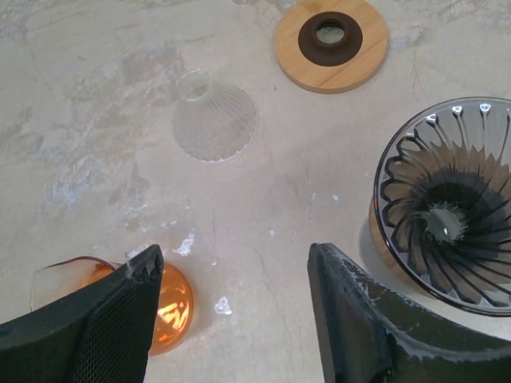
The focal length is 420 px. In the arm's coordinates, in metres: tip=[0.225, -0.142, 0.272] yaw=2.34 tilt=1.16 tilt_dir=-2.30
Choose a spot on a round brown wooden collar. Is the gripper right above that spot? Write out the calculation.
Round brown wooden collar: pixel (329, 68)
Where the gripper would land: (295, 295)
Gap right in the picture: about 0.042 m
Gap up in the picture: about 0.230 m
Picture right, in the arm's axes = (cos(yaw), sin(yaw)) = (cos(2.34), sin(2.34)) = (-0.696, 0.718)
Picture up, in the arm's axes = (-sin(yaw), cos(yaw)) = (-0.718, -0.696)
Move = gap right * picture right + gap up * picture up = 0.042 * (-0.696, 0.718) + 0.230 * (-0.718, -0.696) = (-0.194, -0.130) m
New position = tip + move = (0.225, -0.142) + (-0.194, -0.130) = (0.031, -0.272) m
Distance to move = sqrt((-0.194)^2 + (-0.130)^2) = 0.234 m
Lined up (within 0.02 m)? 0.234 >= 0.02, so no
